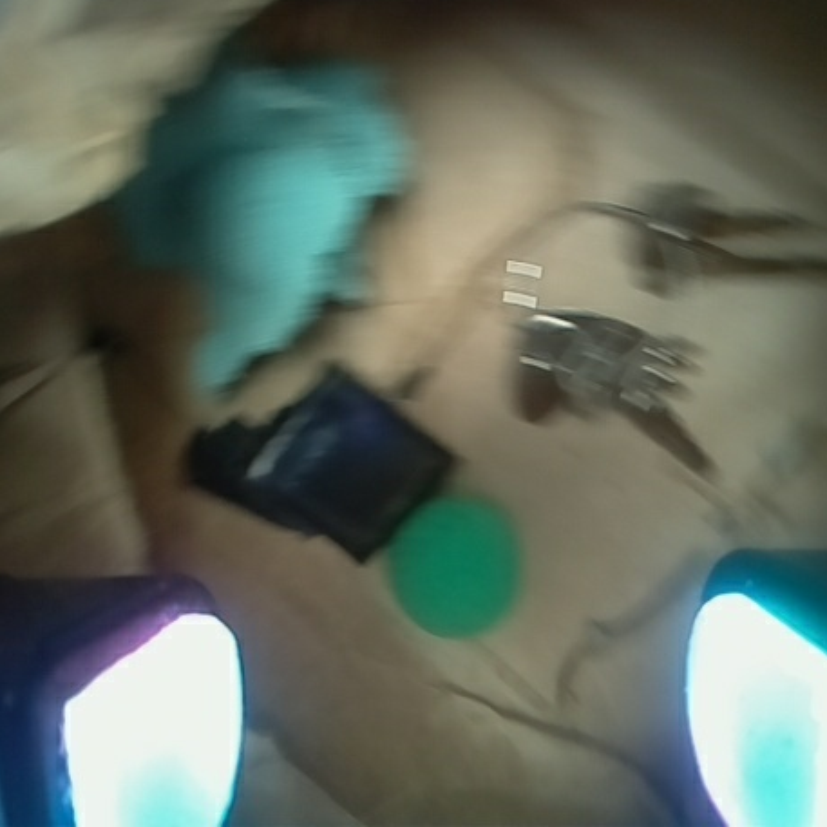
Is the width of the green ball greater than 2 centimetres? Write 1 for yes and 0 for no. 1
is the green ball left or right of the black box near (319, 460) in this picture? right
